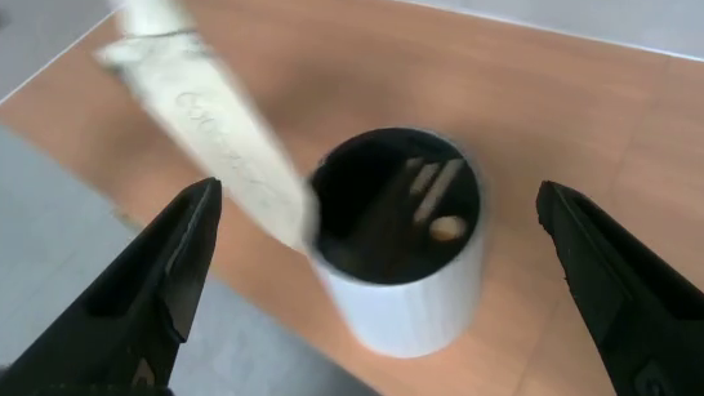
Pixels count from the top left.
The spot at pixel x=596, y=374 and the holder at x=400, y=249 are eleven inches apart.
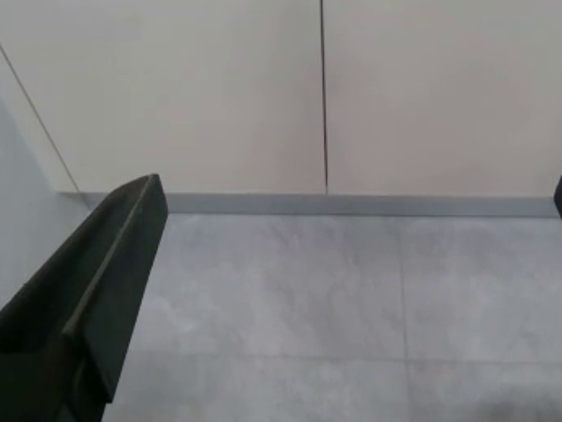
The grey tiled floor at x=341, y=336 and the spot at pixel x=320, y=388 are four inches apart.
